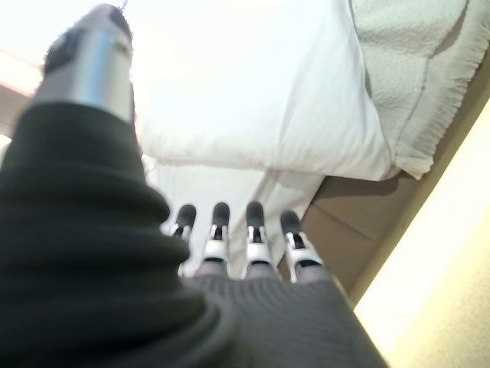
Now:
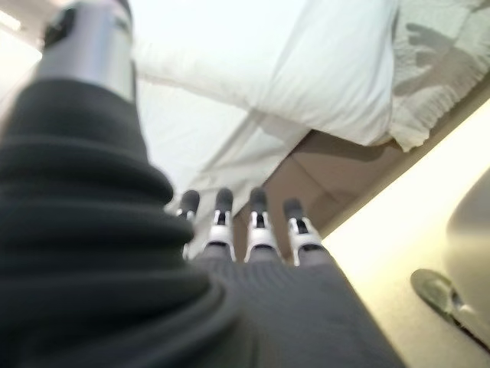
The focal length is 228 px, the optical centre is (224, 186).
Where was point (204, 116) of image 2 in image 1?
[227, 183]
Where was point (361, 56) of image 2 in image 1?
[348, 111]
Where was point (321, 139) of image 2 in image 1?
[336, 184]
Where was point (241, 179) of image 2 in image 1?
[271, 232]
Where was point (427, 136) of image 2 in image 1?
[432, 162]
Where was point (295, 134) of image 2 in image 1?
[312, 183]
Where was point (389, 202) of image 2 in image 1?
[424, 231]
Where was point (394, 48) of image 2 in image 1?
[374, 99]
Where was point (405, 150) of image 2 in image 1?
[417, 178]
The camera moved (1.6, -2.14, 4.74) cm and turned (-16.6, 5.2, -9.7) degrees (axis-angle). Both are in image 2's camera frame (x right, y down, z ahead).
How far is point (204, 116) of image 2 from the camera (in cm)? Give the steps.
Same point in image 1: (227, 183)
Lens distortion: small
Without the rotation = (227, 183) rotated by (16.6, -5.2, 9.7) degrees = (212, 114)
Parallax in x = 212 - 204 = 8 px, too small to triangulate
Estimated depth ~ 58.2 cm
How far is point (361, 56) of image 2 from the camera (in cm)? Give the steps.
Same point in image 1: (348, 111)
Lens distortion: small
Without the rotation = (348, 111) rotated by (16.6, -5.2, 9.7) degrees = (354, 58)
Parallax in x = 354 - 361 = -7 px, too small to triangulate
Estimated depth ~ 33.4 cm
